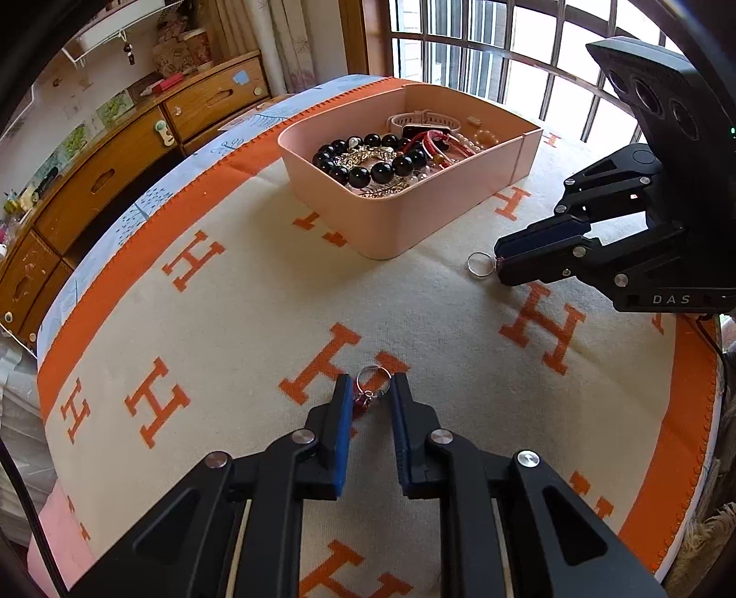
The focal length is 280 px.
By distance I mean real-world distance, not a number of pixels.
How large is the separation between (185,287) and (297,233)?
0.291ft

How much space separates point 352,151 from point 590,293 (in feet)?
0.68

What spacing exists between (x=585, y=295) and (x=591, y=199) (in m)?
0.06

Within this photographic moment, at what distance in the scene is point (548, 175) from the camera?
200 mm

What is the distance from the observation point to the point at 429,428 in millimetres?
84

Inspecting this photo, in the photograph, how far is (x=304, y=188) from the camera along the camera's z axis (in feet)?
0.58

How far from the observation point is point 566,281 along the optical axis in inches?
5.76

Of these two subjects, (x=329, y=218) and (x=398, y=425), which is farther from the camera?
(x=329, y=218)

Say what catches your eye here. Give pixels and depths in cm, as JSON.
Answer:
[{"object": "red stone", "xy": [360, 404], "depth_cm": 12.5}, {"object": "orange-and-cream H-patterned blanket", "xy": [258, 322], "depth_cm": 15.0}]

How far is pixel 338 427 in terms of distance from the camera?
85 mm

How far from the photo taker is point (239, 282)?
0.17 metres

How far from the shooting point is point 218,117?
614 millimetres

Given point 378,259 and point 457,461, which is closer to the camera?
point 457,461

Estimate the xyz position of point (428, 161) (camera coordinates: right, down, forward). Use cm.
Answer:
(4.3, -10.5, 17.3)

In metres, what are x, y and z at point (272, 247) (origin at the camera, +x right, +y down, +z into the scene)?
(-0.062, -0.043, 0.176)

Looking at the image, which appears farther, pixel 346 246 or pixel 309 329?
pixel 346 246

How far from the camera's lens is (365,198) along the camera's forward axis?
12.3 centimetres

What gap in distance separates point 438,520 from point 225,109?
98.8 centimetres
